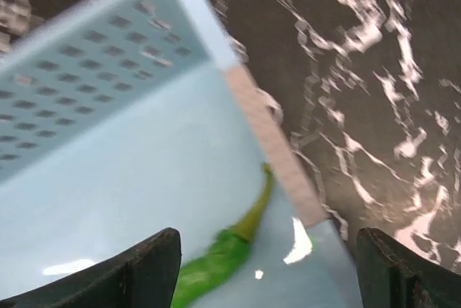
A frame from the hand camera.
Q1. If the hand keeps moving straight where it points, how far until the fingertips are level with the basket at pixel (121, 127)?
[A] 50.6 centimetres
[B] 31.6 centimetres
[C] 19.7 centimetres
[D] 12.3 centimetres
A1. D

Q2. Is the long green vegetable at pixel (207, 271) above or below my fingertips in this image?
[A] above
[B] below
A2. B

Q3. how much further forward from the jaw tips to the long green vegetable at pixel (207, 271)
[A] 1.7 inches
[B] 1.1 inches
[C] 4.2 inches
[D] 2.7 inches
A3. B

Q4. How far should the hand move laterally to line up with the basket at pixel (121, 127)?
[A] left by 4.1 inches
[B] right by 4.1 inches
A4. A

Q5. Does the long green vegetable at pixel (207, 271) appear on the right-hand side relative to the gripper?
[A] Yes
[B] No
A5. B

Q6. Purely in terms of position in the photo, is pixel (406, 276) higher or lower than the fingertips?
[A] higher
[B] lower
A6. B

